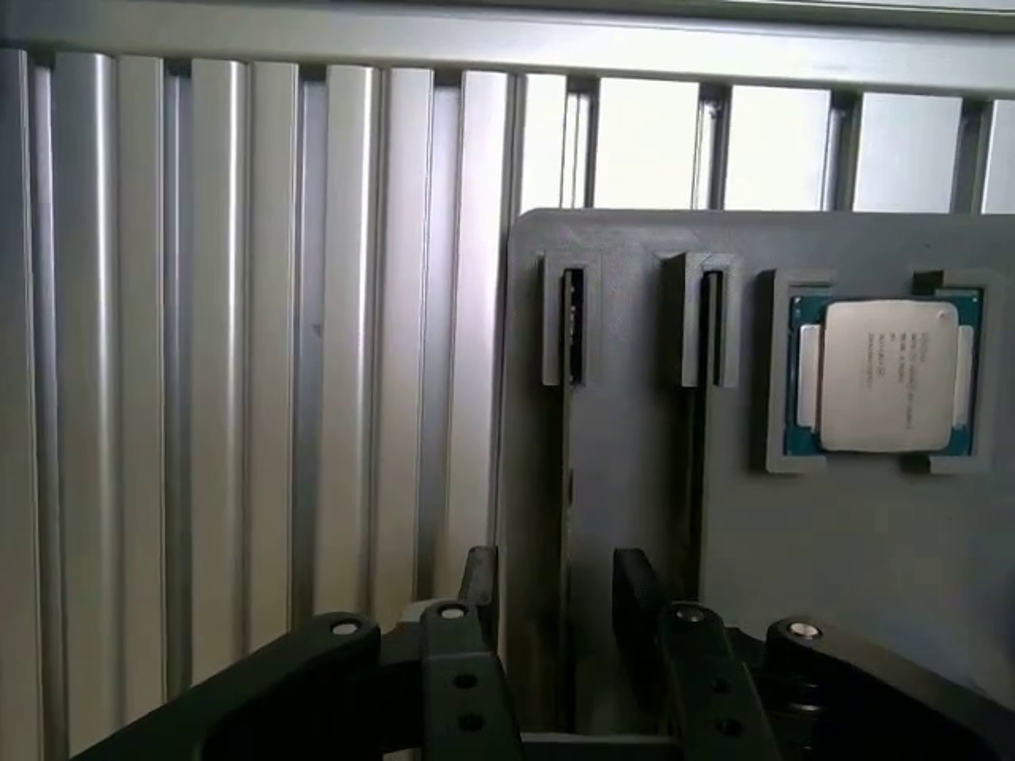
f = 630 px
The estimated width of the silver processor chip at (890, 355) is 1.5 inches.
